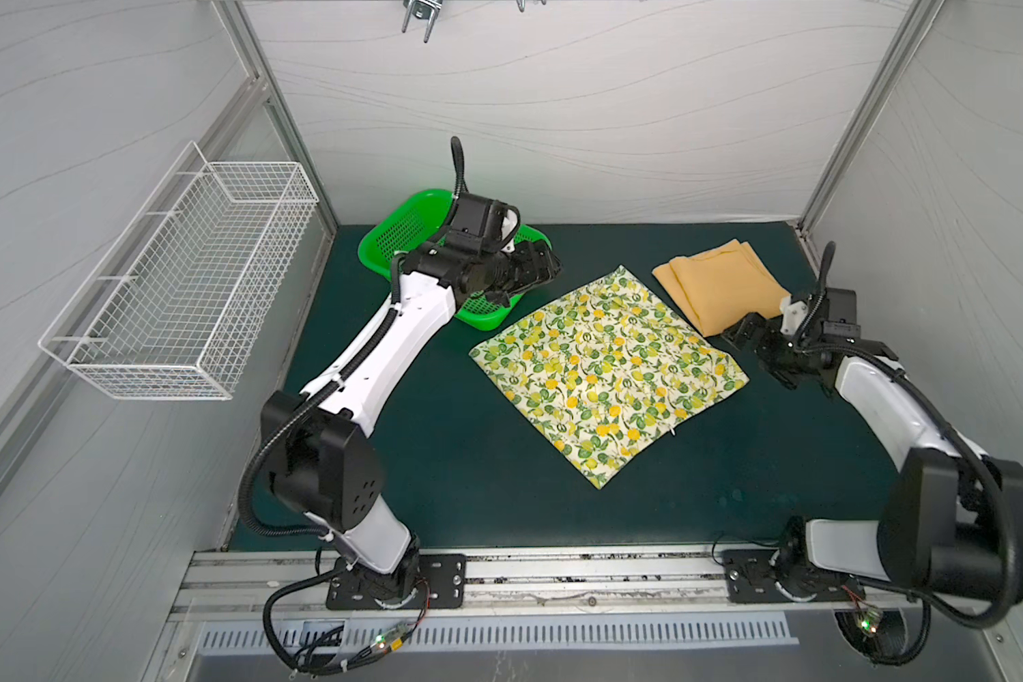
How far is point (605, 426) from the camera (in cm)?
90.2
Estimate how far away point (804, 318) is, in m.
0.719
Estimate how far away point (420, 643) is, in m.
0.706
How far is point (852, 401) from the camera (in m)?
0.604
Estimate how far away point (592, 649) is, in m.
0.704
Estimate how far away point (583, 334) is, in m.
1.034
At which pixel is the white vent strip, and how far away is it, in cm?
(342, 640), 70.9 cm
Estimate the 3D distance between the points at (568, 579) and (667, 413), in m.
0.323
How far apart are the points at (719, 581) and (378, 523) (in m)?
0.527
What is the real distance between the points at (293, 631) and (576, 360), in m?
0.606
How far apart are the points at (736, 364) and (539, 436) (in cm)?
39.8
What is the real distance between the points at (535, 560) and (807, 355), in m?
0.512
